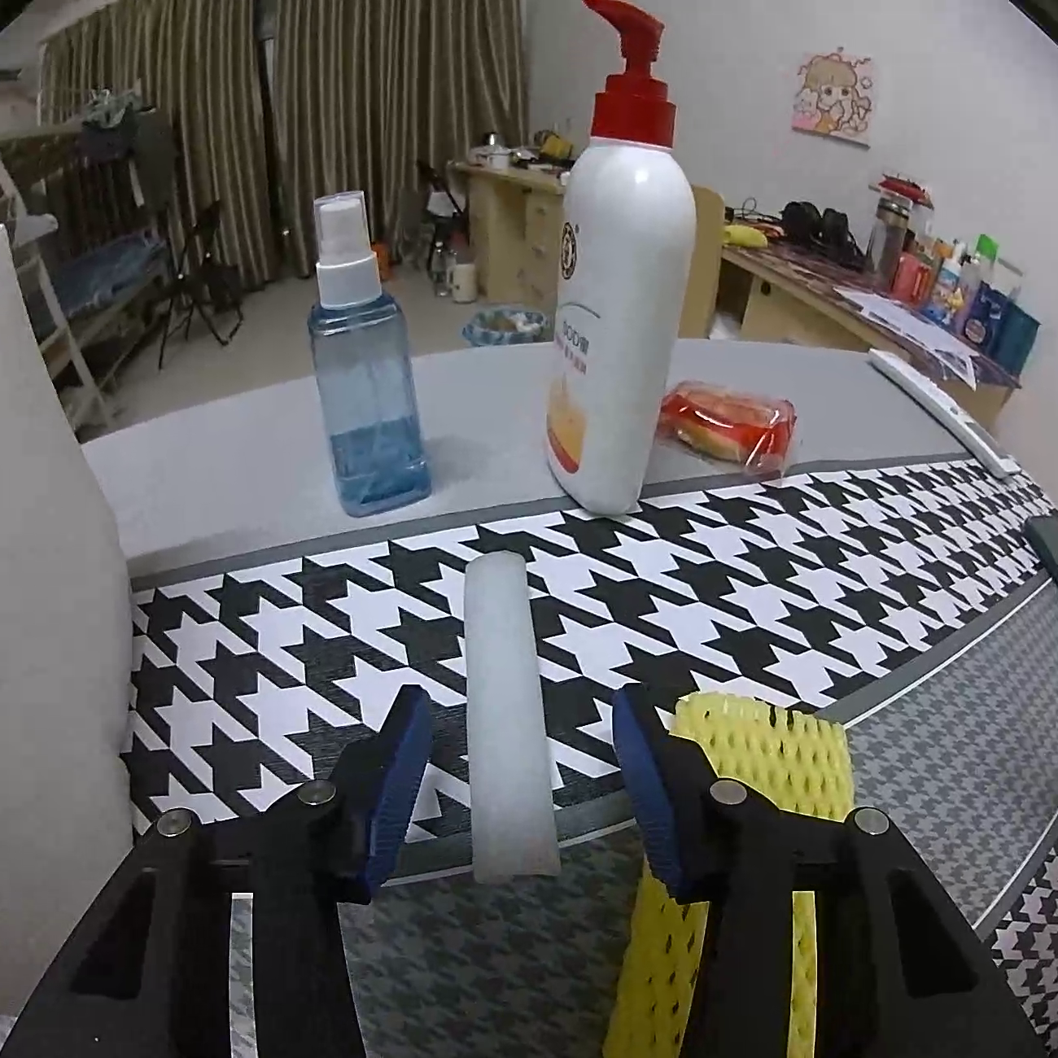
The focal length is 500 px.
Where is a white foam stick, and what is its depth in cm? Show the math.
Location: (505, 717)
Opposite edges: (466, 719), (544, 714)
Size in the image = sqrt((544 - 466)**2 + (719 - 714)**2) = 78 px
Actual size ~ 2.3 cm
Depth = focal length * actual size / size in the image = 500 * 2.3 / 78 = 14.7 cm
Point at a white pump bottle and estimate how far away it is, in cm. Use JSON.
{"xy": [619, 318], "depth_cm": 14.6}
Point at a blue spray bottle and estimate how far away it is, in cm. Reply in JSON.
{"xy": [367, 383], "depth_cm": 16.8}
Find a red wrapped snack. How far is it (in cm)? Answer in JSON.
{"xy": [729, 424], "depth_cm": 23.1}
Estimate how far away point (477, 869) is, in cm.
11.8
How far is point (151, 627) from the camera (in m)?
0.16
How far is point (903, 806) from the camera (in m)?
0.12
